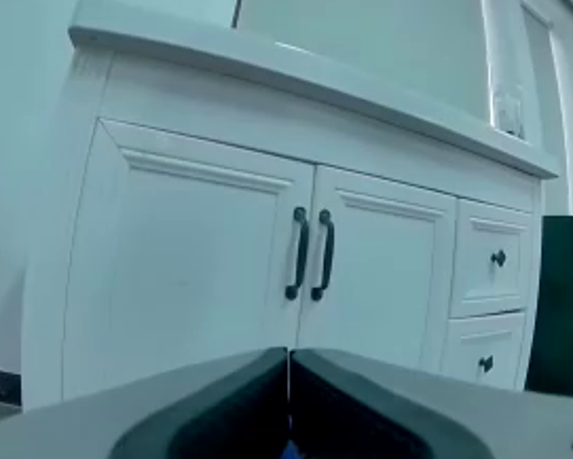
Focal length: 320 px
**What's the z-distance of the point at x=155, y=197 from the camera? Use centimetres. Tell me briefly.**
Approximately 35.9 centimeters.

**What's the z-distance of the point at x=41, y=381 from the camera? Use centimetres. Tell me briefly.**
Approximately 30.4 centimeters.

**What's the z-distance of the point at x=307, y=155 from the camera? Use centimetres. Tell me briefly.**
Approximately 42.9 centimeters.

**What's the z-distance of the point at x=174, y=85 from the camera? Use centimetres. Tell me briefly.**
Approximately 35.9 centimeters.

**What's the z-distance of the point at x=195, y=254 from the camera? Use centimetres. Tell me briefly.**
Approximately 37.8 centimeters.

**What's the z-distance of the point at x=371, y=37 from the camera? Use centimetres. Tell me briefly.**
Approximately 125.4 centimeters.

**camera to the point at x=442, y=17 distance pls
Use centimetres. Tell me briefly.**
About 145.2 centimeters.

**Give an estimate of the distance between the point at x=174, y=85 and the point at x=371, y=37. Use centimetres. Tell me briefly.**
Straight line: 124.2 centimeters.

